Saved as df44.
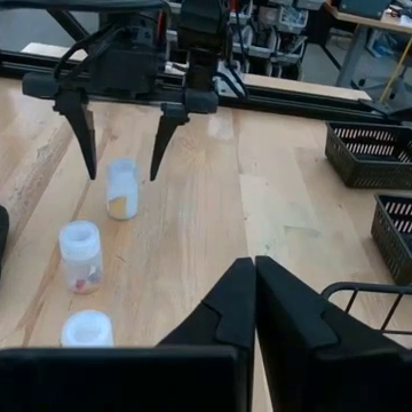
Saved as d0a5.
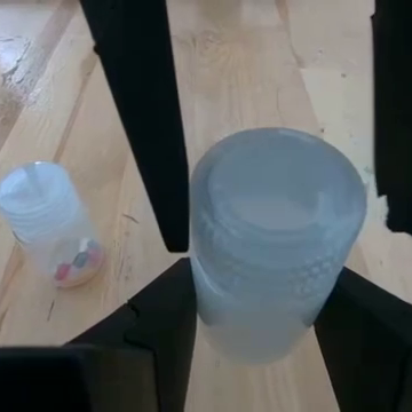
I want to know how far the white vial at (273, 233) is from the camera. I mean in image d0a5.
6.4 cm
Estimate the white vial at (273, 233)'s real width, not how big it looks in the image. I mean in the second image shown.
3.2 cm
